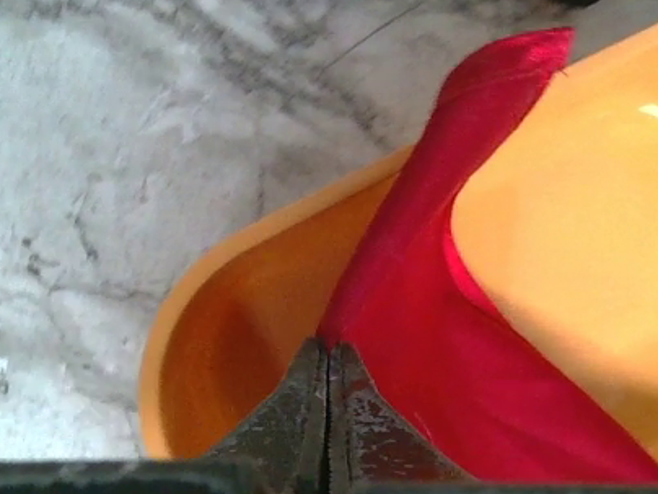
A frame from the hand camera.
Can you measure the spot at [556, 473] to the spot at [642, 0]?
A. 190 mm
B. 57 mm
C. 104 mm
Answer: A
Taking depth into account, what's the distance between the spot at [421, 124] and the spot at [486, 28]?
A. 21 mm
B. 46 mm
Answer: B
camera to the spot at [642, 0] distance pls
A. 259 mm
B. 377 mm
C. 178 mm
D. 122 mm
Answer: A
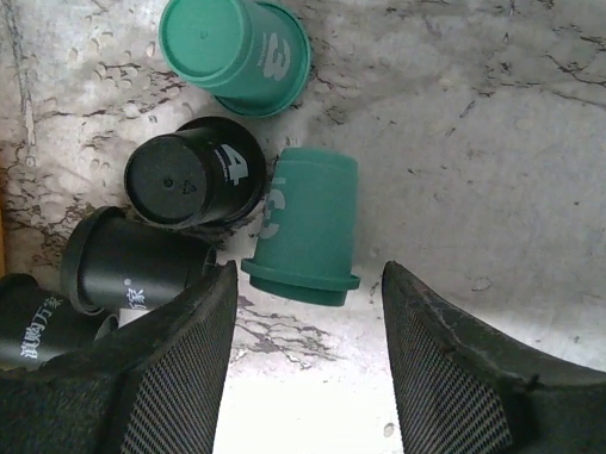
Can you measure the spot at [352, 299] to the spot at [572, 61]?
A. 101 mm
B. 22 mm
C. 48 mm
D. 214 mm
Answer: A
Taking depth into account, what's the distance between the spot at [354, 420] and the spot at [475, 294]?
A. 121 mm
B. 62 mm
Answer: B
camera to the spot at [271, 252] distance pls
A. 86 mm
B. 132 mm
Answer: B
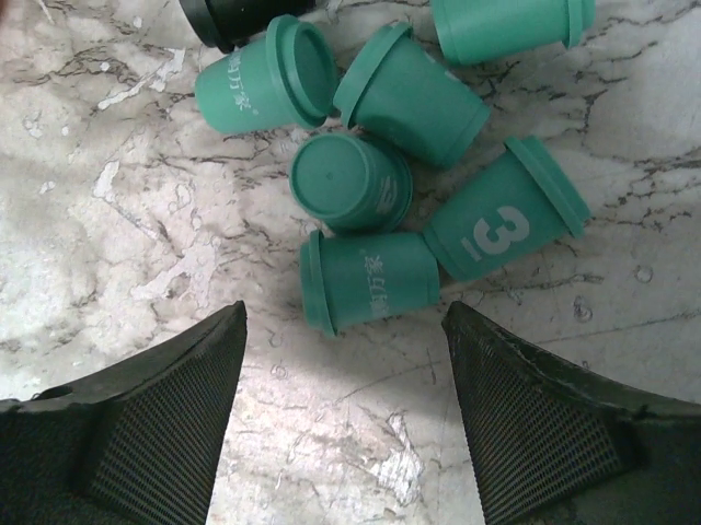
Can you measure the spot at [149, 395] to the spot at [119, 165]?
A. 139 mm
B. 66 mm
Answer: A
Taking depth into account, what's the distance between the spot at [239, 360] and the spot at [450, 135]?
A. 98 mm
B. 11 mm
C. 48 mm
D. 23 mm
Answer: A
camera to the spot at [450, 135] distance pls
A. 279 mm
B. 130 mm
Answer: B
